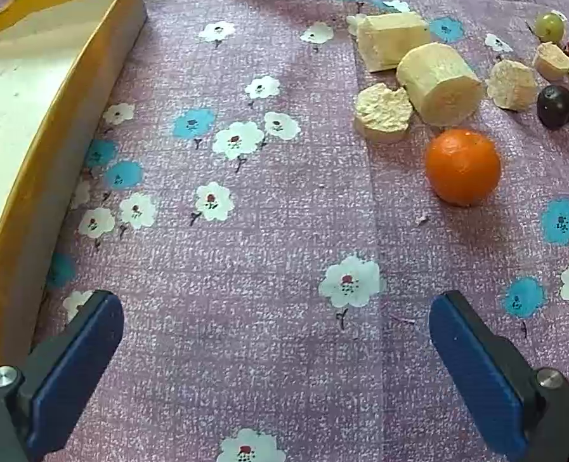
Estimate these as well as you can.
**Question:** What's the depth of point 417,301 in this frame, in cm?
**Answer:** It's about 15.9 cm away.

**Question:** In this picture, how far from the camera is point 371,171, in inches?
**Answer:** Depth: 7.3 in.

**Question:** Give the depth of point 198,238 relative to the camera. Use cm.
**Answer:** Somewhere near 17.7 cm.

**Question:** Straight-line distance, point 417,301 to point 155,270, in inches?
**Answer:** Best guess: 4.6 in.

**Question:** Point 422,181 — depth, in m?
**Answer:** Close to 0.181 m.

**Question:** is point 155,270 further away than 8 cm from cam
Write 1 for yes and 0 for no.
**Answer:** 1

